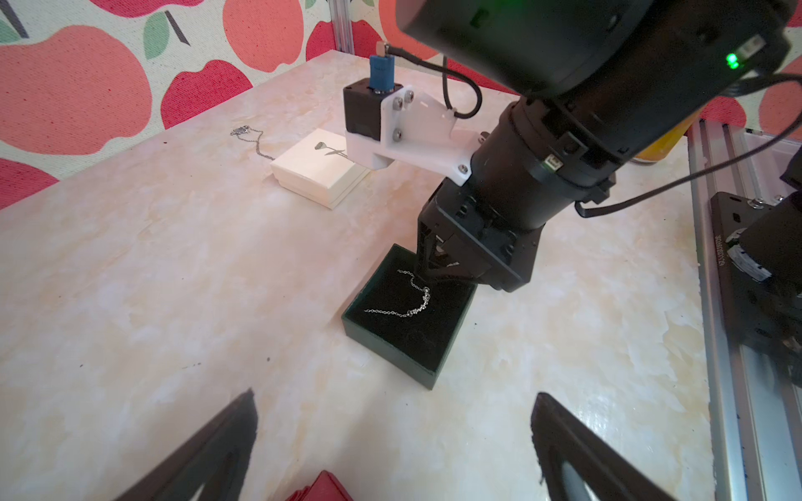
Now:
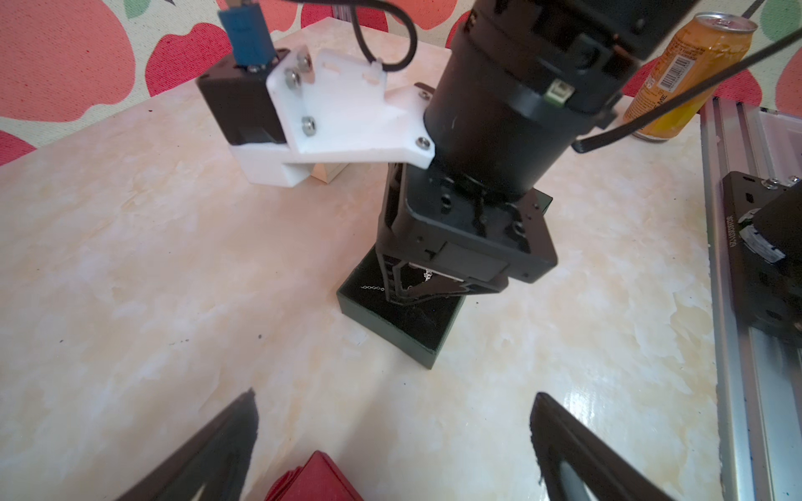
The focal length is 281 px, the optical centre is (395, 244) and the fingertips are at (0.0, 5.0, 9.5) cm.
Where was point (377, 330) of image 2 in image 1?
[380, 352]
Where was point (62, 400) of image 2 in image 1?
[82, 423]
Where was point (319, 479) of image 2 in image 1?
[326, 498]
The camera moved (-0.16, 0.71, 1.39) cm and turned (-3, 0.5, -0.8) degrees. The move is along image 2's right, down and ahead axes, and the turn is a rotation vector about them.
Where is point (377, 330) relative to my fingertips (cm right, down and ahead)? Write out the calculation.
In image 1: (380, 352)
Lens distortion: small
Without the rotation = (380, 352) rotated by (3, -0.5, 0.8) degrees = (376, 335)
Disparity in y = 335 - 330 = 5 px, too small to triangulate
Depth by eye ≈ 20.8 cm
Right of the camera ≈ -1.3 cm
Down from the camera ≈ 6.0 cm
From the fingertips = (right, down, depth) - fingertips = (-1.3, 6.0, 20.8) - (0.0, 5.0, 9.5) = (-1.3, 1.0, 11.3) cm
Is that point where the fingertips would close? no
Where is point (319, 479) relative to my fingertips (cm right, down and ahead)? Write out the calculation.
In image 1: (326, 498)
Lens distortion: small
Without the rotation = (326, 498) rotated by (3, -0.5, 0.8) degrees = (323, 472)
Disparity in y = 472 - 479 = -7 px, too small to triangulate
Depth by eye ≈ 13.6 cm
Right of the camera ≈ -3.7 cm
Down from the camera ≈ 10.7 cm
From the fingertips = (right, down, depth) - fingertips = (-3.7, 10.7, 13.6) - (0.0, 5.0, 9.5) = (-3.7, 5.7, 4.1) cm
Is that point where the fingertips would close? no
